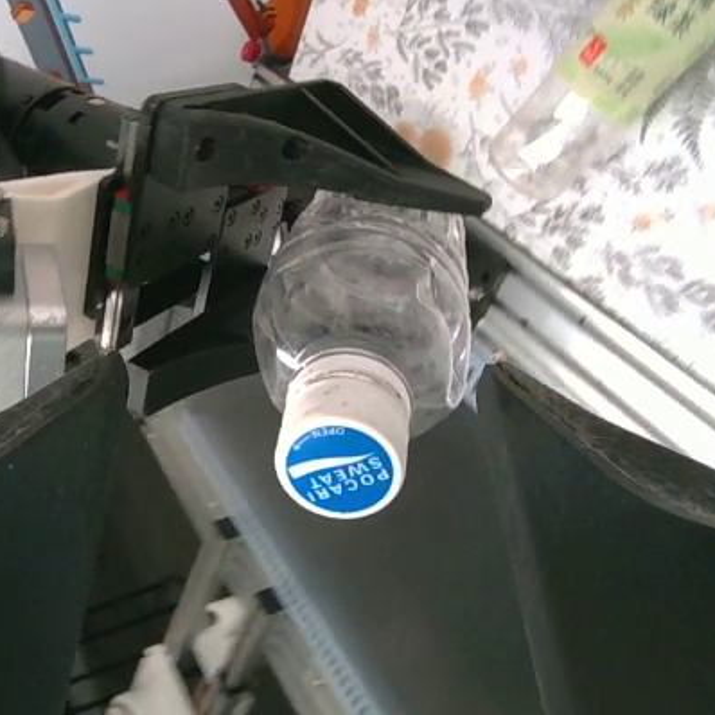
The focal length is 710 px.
The gripper must shift which way to line up with the green-labelled bottle at (647, 24), left or right? -> From what I can see, right.
Lateral offset, tool tip to the blue-topped cap at (342, 448)? -> Roughly 0.4 in right.
Would the green-labelled bottle at (647, 24) remain out ahead of the end effector after it moves 20 in forward? -> No.
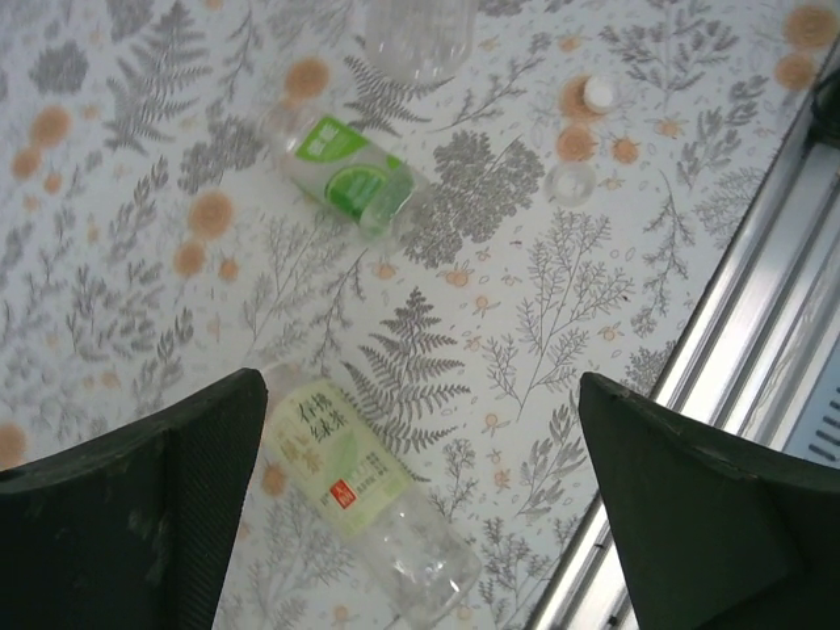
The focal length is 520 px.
The gripper must shift which way to line up with the rail at (748, 302), left or right? -> From what I can see, right.
Would the rail at (748, 302) remain out ahead of the end effector after it moves 5 in forward? -> Yes.
